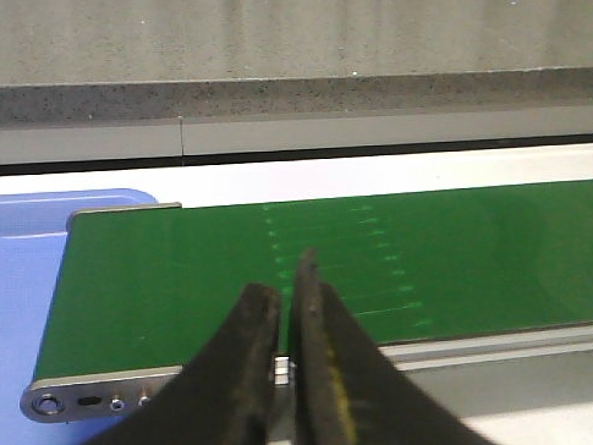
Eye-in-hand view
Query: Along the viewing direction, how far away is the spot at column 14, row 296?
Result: It's roughly 44.7 cm from the lens.
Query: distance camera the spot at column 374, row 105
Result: Maybe 62.2 cm.
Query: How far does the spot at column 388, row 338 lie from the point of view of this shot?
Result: Looks like 34.2 cm.
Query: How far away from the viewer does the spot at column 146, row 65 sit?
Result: Estimated at 60.3 cm.
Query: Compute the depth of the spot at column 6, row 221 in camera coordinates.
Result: 50.2 cm, roughly.
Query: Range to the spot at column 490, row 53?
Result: 67.6 cm or so.
